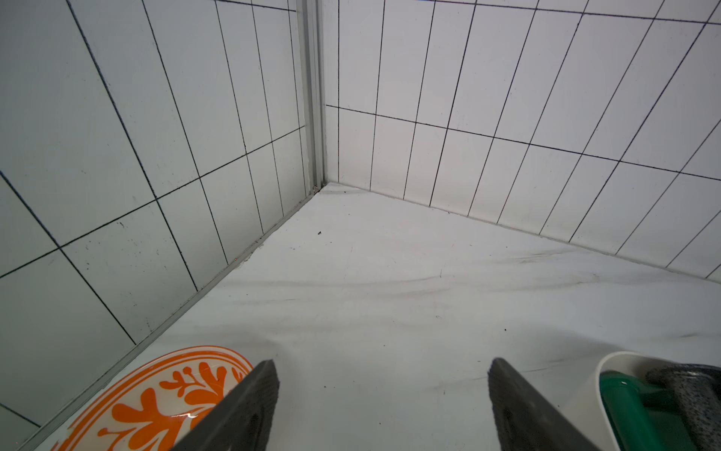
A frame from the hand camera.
measured depth of the orange patterned plate at (155, 395) ... 6.9 inches.
camera distance difference the spot at (652, 103) vs the spot at (379, 371) ... 3.9 inches.
the spot at (398, 345) distance from lens ... 10.4 inches.
closer one (the spot at (343, 345), the spot at (540, 178)) ... The spot at (343, 345).
